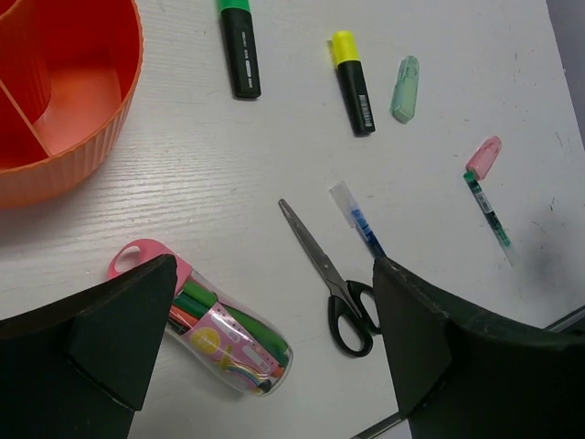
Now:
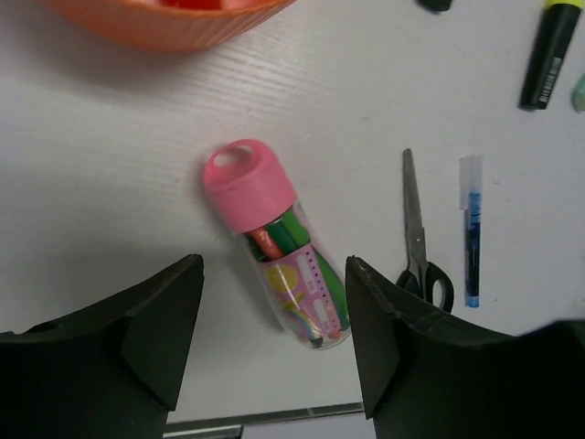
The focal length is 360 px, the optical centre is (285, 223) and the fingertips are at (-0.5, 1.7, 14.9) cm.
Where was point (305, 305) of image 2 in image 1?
[236, 355]
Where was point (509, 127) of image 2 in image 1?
[356, 153]
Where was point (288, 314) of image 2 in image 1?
[228, 370]
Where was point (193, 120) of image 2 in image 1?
[87, 245]
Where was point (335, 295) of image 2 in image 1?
[260, 337]
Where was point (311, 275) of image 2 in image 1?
[229, 327]
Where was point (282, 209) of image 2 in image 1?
[182, 281]
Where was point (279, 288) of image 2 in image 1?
[207, 350]
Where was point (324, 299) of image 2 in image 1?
[250, 343]
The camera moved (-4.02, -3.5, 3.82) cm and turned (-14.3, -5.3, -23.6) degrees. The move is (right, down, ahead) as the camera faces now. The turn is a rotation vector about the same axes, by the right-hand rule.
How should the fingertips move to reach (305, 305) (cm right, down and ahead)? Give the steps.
Match in image 1: (236, 355)
Lens distortion: small
Without the rotation = (236, 355) rotated by (14.3, 5.3, 23.6) degrees = (242, 239)
Disparity in y = 239 - 305 = -66 px
Pixels from centre = 239 - 223 = 16 px
Depth = (focal length * move down - pixels from centre * move ahead) / disparity = (360 * (-3.5) - 16 * 3.82) / (-66) = (-1260 - 61.12) / (-66) = -1321.12 / (-66) = 20.0 cm
Right of the camera = (x - centre x) * depth / focal length = (305 - 285) * 20.0 / 360 = 1.1 cm
Down from the camera = (y - centre y) * depth / focal length = (305 - 223) * 20.0 / 360 = 4.6 cm
From the fingertips = (right, down, depth) - fingertips = (1.1, 4.6, 20.0) - (-0.5, 1.7, 14.9) = (1.6, 2.9, 5.1) cm
Is that point where the fingertips would close? no
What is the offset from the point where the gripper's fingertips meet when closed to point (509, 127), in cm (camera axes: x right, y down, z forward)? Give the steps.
Match in image 1: (356, 153)
Lens distortion: small
Without the rotation = (356, 153) rotated by (14.3, 5.3, 23.6) degrees = (441, 99)
Disparity in x = 441 - 509 = -68 px
Pixels from centre = 441 - 285 = 156 px
Depth = (focal length * move right - pixels from centre * move ahead) / disparity = (360 * (-4.02) - 156 * 3.82) / (-68) = (-1447.2 - 595.92) / (-68) = -2043.12 / (-68) = 30.0 cm
Right of the camera ~ 18.9 cm
Down from the camera ~ -8.1 cm
From the fingertips = (right, down, depth) - fingertips = (18.9, -8.1, 30.0) - (-0.5, 1.7, 14.9) = (19.4, -9.8, 15.1) cm
Is that point where the fingertips would close? no
